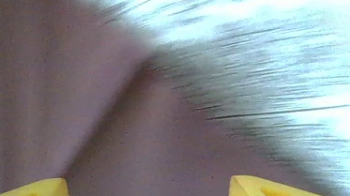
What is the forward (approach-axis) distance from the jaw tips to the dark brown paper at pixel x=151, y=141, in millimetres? The dark brown paper at pixel x=151, y=141 is 83 mm ahead.
